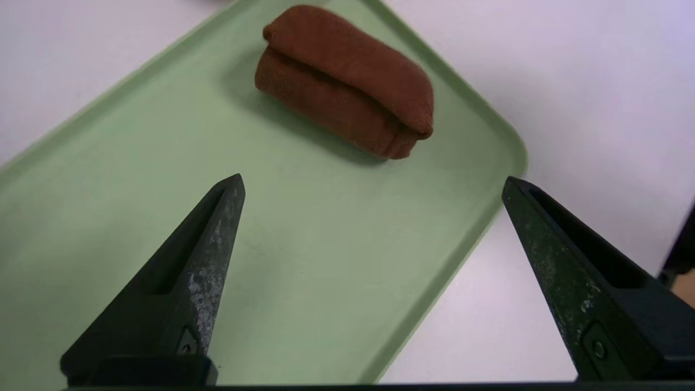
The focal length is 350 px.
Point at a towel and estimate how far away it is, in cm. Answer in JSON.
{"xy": [348, 76], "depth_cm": 21.3}
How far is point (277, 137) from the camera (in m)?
0.266
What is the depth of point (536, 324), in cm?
28.7
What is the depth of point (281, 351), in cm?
23.6
